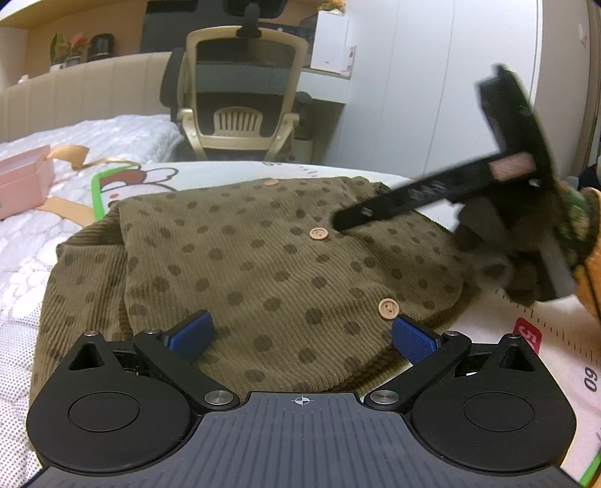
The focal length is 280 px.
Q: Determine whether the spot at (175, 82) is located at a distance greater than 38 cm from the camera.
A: yes
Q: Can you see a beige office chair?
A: yes
